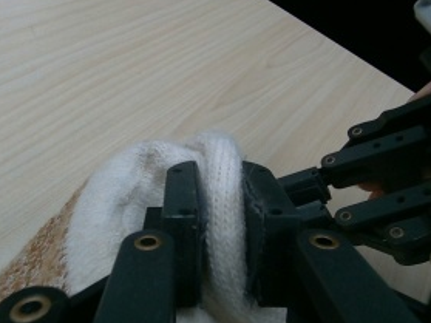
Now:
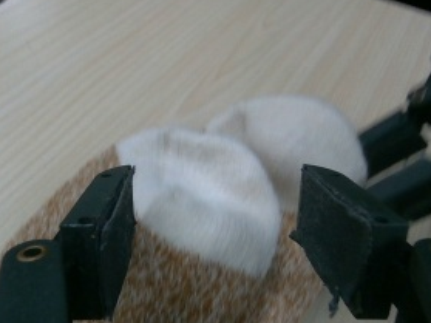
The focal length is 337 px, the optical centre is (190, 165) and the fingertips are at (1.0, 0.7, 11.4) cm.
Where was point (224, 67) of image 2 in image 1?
[226, 97]
